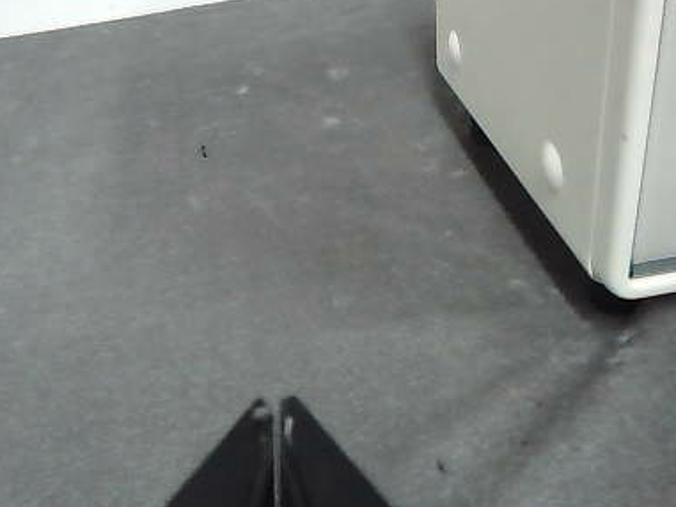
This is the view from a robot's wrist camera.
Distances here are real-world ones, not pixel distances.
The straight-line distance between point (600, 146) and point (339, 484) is 19.0 cm.
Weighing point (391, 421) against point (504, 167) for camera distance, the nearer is point (391, 421).
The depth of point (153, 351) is 31.9 cm.
